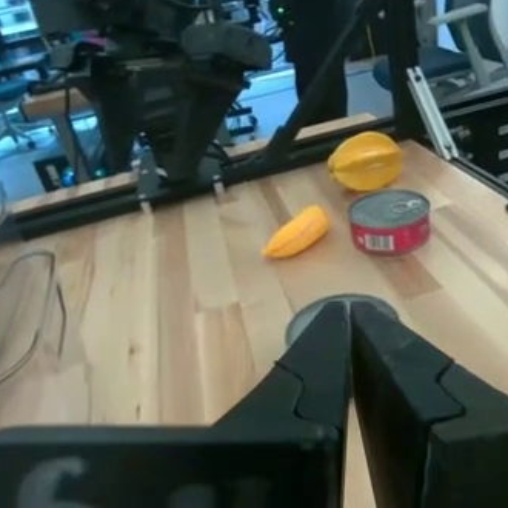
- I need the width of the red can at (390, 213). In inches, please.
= 3.1
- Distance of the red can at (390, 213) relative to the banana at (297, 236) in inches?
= 3.9
